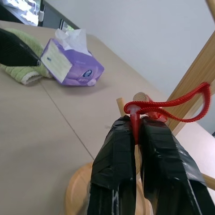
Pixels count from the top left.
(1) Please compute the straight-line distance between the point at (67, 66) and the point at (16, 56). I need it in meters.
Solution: About 0.211 meters
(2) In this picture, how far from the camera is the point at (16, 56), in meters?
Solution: About 0.159 meters
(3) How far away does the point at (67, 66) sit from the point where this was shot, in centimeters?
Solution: About 36.7 centimeters
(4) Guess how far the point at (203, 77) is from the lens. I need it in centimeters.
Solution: About 13.3 centimeters
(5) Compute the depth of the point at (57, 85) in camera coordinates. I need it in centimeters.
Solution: About 42.9 centimeters
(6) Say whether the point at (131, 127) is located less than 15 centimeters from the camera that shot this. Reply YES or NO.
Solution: YES
